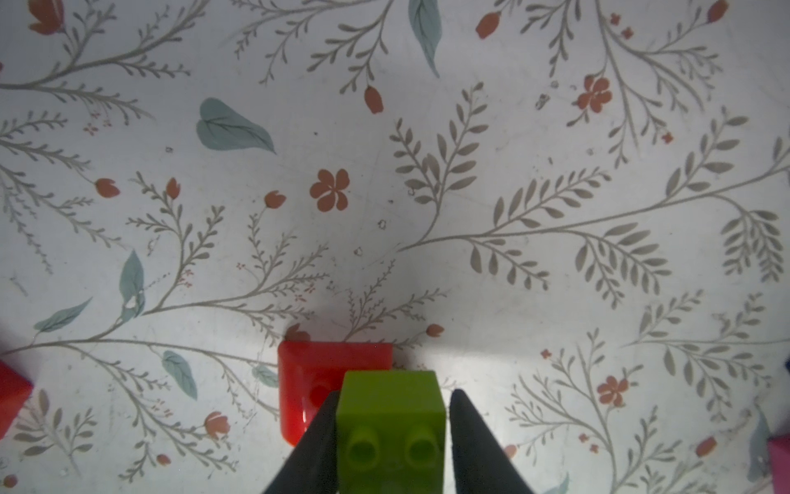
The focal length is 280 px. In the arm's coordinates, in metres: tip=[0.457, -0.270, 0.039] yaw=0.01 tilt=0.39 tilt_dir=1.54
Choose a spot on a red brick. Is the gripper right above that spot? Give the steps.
Red brick: at (312, 376)
Going straight down, the gripper lands at: (394, 403)
Offset right in the picture: about -0.031 m
Offset up in the picture: about 0.003 m
Picture right, in the arm's axes = (cos(yaw), sin(yaw)) = (cos(0.01), sin(0.01)) = (1.000, 0.010)
Picture up, in the arm's axes = (-sin(yaw), cos(yaw)) = (-0.010, 1.000)
Move = offset right * picture right + offset up * picture up = -0.031 * (1.000, 0.010) + 0.003 * (-0.010, 1.000) = (-0.031, 0.003) m
New position = tip + move = (0.457, -0.270) + (-0.031, 0.003) = (0.426, -0.267) m
Length of the move = sqrt((-0.031)^2 + 0.003^2) = 0.031 m
Lined up (within 0.02 m)? 0.031 >= 0.02, so no
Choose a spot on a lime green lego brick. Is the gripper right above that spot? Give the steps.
Lime green lego brick: at (391, 427)
Going straight down, the gripper lands at: (394, 403)
Offset right in the picture: about -0.001 m
Offset up in the picture: about 0.007 m (measured parallel to the ground, though from here the point appears below the landing spot)
Picture right, in the arm's axes = (cos(yaw), sin(yaw)) = (cos(0.01), sin(0.01)) = (1.000, 0.010)
Picture up, in the arm's axes = (-sin(yaw), cos(yaw)) = (-0.010, 1.000)
Move = offset right * picture right + offset up * picture up = -0.001 * (1.000, 0.010) + 0.007 * (-0.010, 1.000) = (-0.001, 0.007) m
New position = tip + move = (0.457, -0.270) + (-0.001, 0.007) = (0.456, -0.263) m
Length of the move = sqrt((-0.001)^2 + 0.007^2) = 0.007 m
Lined up (within 0.02 m)? 0.007 < 0.02, so yes
